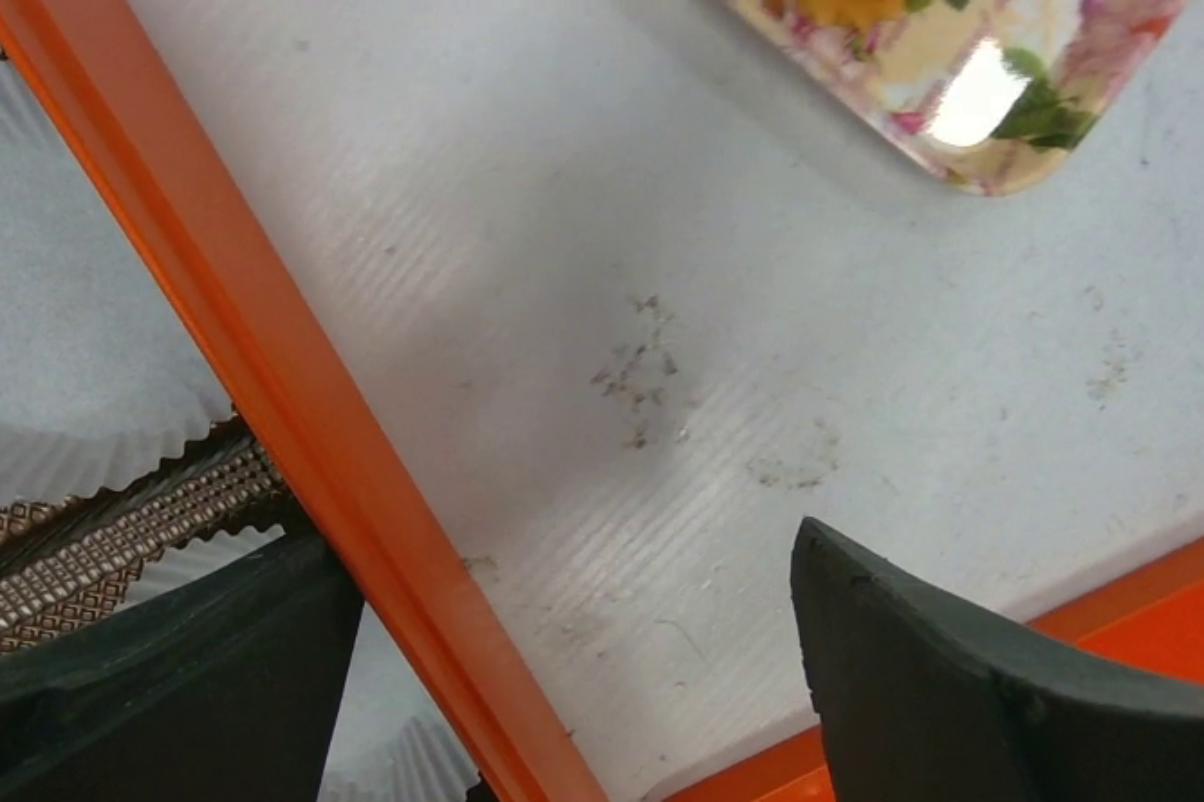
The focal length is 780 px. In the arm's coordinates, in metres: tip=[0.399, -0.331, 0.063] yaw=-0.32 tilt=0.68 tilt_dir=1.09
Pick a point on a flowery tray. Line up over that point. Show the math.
Flowery tray: at (981, 80)
Where the gripper would land: (553, 469)
Offset right in the image ≈ 0.099 m
Offset up in the image ≈ 0.093 m
Image right, in the arm's axes = (cos(yaw), sin(yaw)) = (cos(-0.32), sin(-0.32)) = (0.949, -0.315)
Image up, in the arm's axes = (-sin(yaw), cos(yaw)) = (0.315, 0.949)
Move = offset right × image right + offset up × image up = 0.099 × (0.949, -0.315) + 0.093 × (0.315, 0.949) = (0.123, 0.057) m
Goal = tip + move = (0.399, -0.331) + (0.123, 0.057) = (0.522, -0.274) m
Distance to move = √(0.123² + 0.057²) = 0.136 m
Lined up to begin with (within 0.02 m)? 0.136 ≥ 0.02, so no
